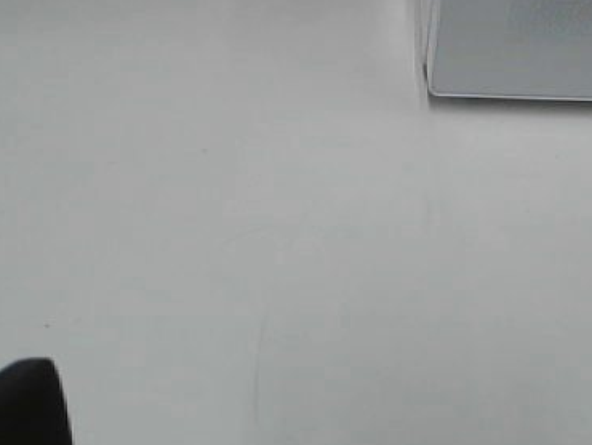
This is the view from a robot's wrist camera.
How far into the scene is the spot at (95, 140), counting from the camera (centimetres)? Somewhere near 52.8 cm.
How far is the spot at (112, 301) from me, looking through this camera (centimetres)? About 44.2 cm.
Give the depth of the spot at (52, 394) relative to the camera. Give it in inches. Depth: 4.7 in.
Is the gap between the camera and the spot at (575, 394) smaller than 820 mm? Yes
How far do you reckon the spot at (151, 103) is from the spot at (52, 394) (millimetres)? Close to 449 mm.
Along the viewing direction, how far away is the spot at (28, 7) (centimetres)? The depth is 62.6 cm.
